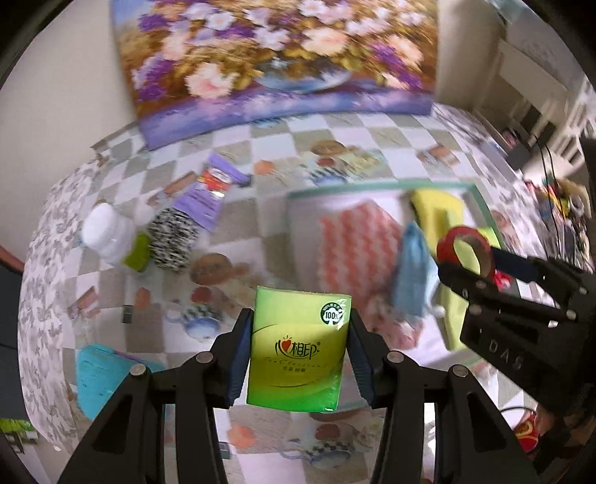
Q: How far off is the white-capped bottle near (x=106, y=233) from whoever took this picture, in cm? A rough figure will do. Number only.
A: 17
Q: In this image, which is closer: the flower painting near (x=276, y=60) or the tissue pack near (x=298, y=348)?
A: tissue pack
Q: How far back from the lens is the purple snack packet near (x=212, y=194), in cm? A rough figure will do. Number only.
A: 26
